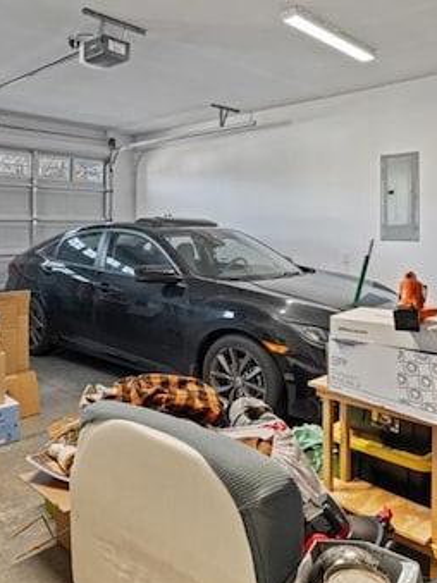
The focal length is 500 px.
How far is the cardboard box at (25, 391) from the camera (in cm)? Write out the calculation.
Edges: (18, 372), (29, 418)
True size ≈ 30.1 cm
Apparent size = √((29 - 18)² + (418 - 372)²) = 47 px
Distance from the camera = focal length × true size / apparent size = 500 × 30.1 / 47 = 320.2 cm
